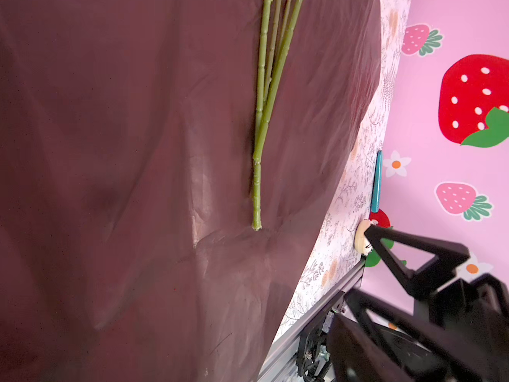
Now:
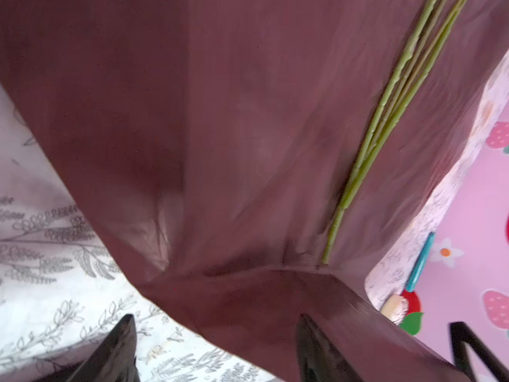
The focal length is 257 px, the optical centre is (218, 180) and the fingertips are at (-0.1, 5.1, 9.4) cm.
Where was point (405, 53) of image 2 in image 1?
out of view
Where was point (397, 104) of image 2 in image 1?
[282, 29]
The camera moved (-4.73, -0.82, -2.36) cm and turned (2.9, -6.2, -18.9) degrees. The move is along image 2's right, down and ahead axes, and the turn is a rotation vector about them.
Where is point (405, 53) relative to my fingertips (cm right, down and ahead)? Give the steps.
Same point in image 1: out of view, so can't triangulate
Depth ~ 20.1 cm
Right of the camera ~ 14.7 cm
Down from the camera ~ -9.3 cm
From the fingertips = (right, down, depth) - fingertips = (14.7, -9.3, 20.1) - (-0.1, 5.1, 9.4) = (14.8, -14.4, 10.7) cm
Between the fingers? no
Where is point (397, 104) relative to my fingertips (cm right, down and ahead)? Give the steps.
Same point in image 1: (282, 29)
Lens distortion: small
Without the rotation = (282, 29) rotated by (-2.9, 6.2, 18.9) degrees = (355, 73)
Shift in x = 355 - 397 = -42 px
Pixels from centre = 355 - 218 = 137 px
Depth = (focal length * move right - pixels from centre * move ahead) / shift = (257 * (-4.73) - 137 * (-2.36)) / (-42) = (-1215.61 - (-323.32)) / (-42) = -892.29 / (-42) = 21.2 cm
Right of the camera ~ 14.9 cm
Down from the camera ~ -5.8 cm
From the fingertips = (right, down, depth) - fingertips = (14.9, -5.8, 21.2) - (-0.1, 5.1, 9.4) = (15.0, -10.9, 11.8) cm
Between the fingers? no
